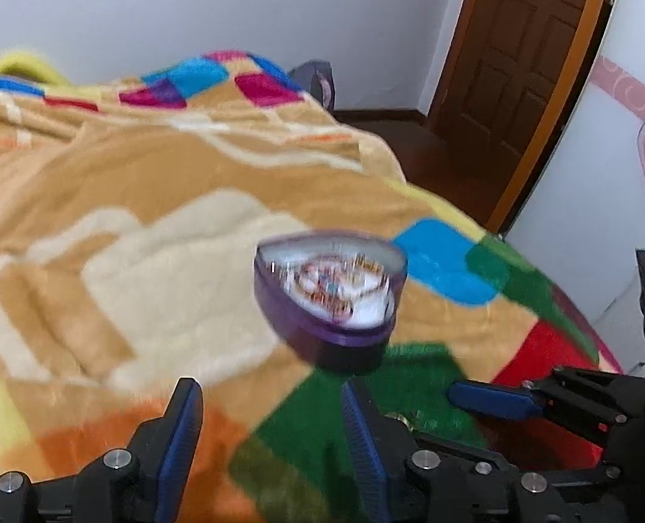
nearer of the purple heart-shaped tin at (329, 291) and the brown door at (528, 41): The purple heart-shaped tin.
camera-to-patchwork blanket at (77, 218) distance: 24.3 cm.
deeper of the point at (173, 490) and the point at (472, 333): The point at (472, 333).
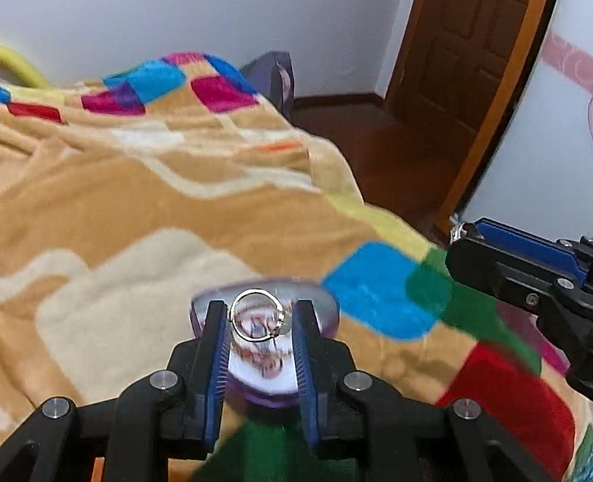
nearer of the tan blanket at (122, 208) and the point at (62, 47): The tan blanket at (122, 208).
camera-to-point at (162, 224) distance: 29.3 cm.
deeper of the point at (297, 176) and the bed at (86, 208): The point at (297, 176).
